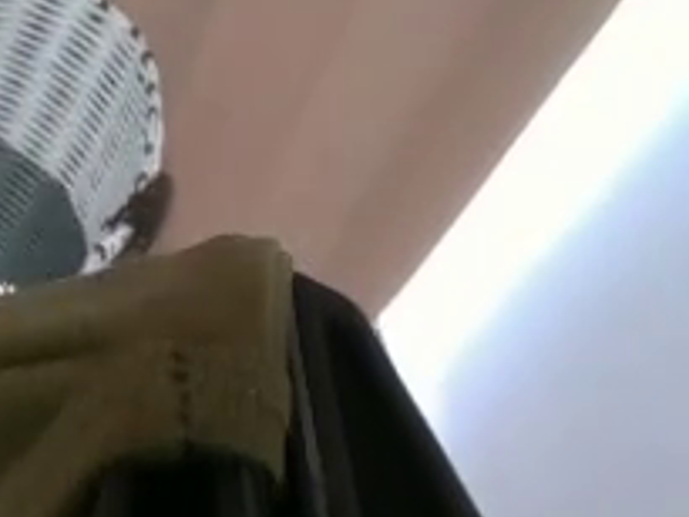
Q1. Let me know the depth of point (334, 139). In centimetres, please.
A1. 106.6cm

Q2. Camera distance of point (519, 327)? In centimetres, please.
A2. 109.6cm

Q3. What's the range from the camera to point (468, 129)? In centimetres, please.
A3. 109.0cm

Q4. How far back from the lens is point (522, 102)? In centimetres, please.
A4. 107.2cm

